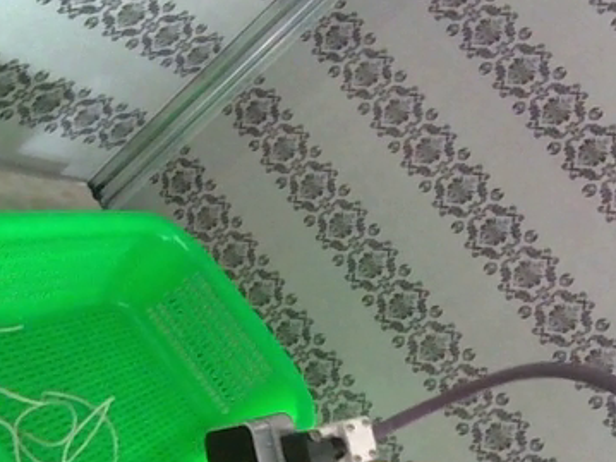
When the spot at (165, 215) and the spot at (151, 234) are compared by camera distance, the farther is the spot at (165, 215).
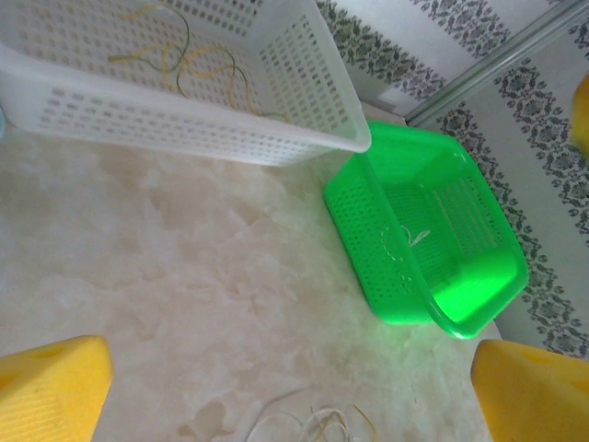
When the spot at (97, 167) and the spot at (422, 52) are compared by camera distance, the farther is the spot at (422, 52).
